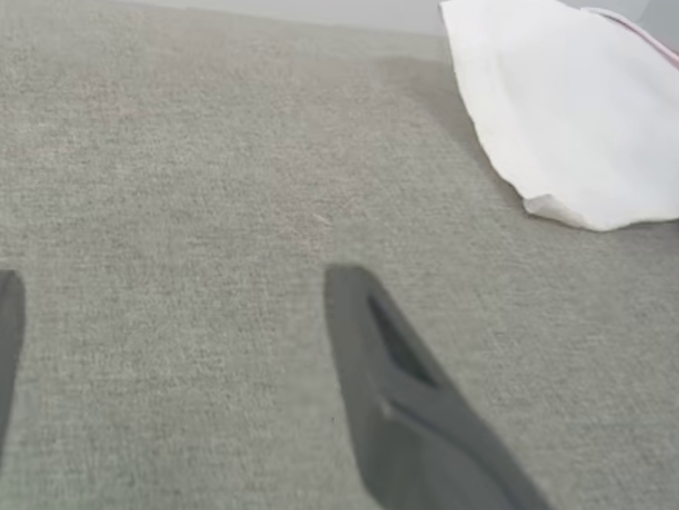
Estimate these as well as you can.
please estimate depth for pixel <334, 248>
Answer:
Looks like 22.8 cm.
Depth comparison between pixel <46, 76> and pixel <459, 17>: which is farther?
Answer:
Probably pixel <459, 17>.
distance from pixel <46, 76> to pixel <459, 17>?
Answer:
approx 16.3 cm
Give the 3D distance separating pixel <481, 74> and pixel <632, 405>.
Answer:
Just about 13.4 cm.
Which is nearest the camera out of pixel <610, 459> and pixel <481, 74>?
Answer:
Pixel <610, 459>, by the look of it.
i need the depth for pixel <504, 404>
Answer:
I'd say 20.7 cm.
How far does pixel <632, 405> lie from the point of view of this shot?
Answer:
The depth is 22.2 cm.
